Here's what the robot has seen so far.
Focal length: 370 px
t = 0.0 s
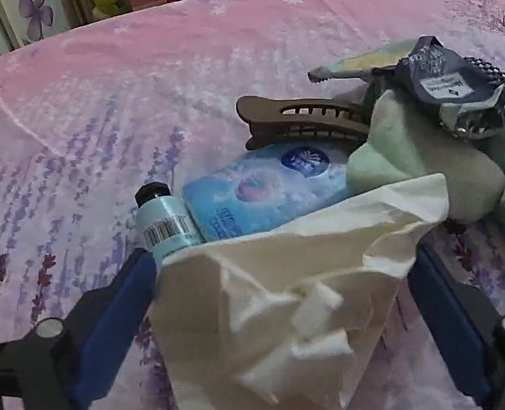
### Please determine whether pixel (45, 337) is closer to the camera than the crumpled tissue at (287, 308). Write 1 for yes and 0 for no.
1

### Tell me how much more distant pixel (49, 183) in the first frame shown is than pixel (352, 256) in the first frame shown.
98 mm.

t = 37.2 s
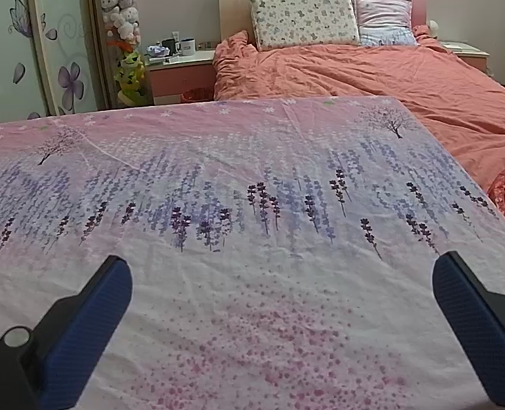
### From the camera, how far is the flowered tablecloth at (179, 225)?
368 mm.

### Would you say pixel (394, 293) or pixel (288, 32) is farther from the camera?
Pixel (288, 32).

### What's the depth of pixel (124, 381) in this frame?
224 mm.

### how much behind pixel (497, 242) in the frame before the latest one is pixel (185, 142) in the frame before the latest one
68 mm.

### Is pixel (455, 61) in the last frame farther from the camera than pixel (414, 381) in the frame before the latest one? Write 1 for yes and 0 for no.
1

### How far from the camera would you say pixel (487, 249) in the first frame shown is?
136 mm.

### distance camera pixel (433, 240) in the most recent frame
318 mm.

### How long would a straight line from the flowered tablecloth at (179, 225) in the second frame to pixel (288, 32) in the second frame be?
1917 mm.

